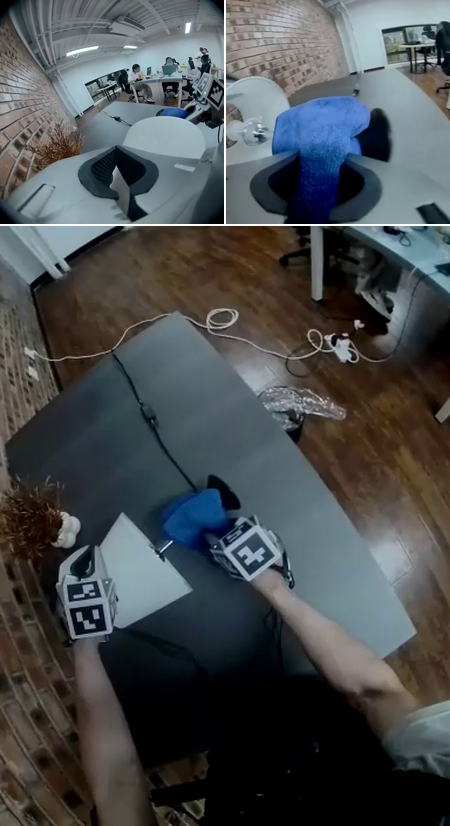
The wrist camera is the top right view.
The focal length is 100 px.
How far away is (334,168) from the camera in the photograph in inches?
3.16

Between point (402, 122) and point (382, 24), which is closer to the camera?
point (402, 122)

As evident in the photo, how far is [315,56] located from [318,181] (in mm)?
1385

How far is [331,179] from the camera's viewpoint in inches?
3.14

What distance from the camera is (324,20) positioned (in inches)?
62.13

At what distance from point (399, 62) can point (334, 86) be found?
11.823 feet

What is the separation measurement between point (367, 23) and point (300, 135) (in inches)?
148.29

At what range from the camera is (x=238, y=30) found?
0.835 ft

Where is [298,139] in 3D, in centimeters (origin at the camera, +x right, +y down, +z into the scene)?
(-3.8, 2.9, 8.8)

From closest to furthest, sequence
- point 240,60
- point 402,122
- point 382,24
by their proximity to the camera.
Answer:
point 402,122, point 240,60, point 382,24

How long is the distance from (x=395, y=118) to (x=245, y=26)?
933mm

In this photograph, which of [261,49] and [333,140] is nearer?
[333,140]

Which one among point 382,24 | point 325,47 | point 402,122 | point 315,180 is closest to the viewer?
point 315,180

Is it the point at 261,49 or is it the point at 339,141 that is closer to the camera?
the point at 339,141

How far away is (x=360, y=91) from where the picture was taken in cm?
46.8

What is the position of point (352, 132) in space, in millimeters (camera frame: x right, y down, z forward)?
(14, 20, 94)

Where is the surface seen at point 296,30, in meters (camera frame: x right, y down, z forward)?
(-0.421, -0.914, 0.766)

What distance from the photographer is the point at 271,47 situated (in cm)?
51.7

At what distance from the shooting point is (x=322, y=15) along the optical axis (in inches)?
60.89

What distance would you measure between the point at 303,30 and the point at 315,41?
0.292m

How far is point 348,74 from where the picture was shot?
3167 millimetres

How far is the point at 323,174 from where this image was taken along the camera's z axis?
0.079m

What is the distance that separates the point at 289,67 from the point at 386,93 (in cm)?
77.2
